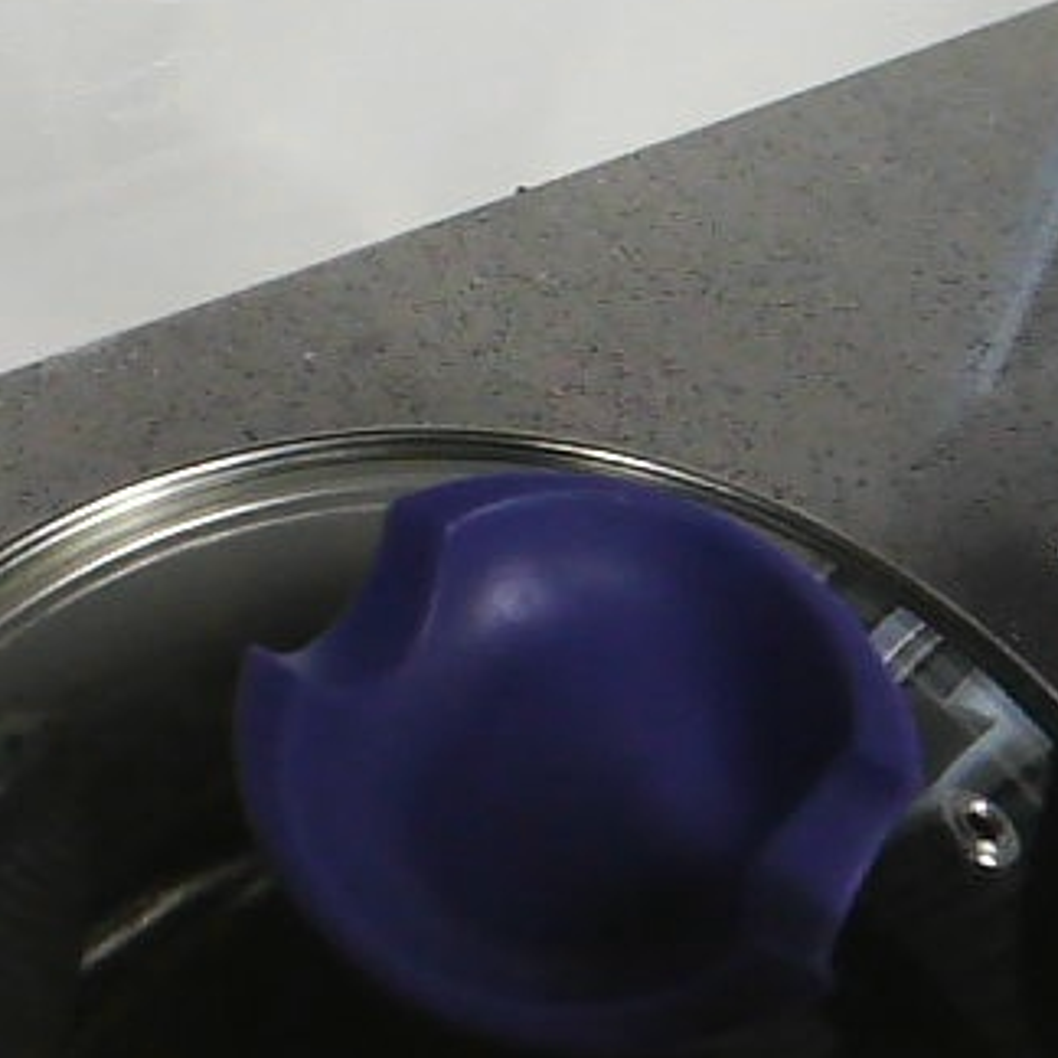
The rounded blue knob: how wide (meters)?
0.05 m
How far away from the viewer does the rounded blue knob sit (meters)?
0.15 m
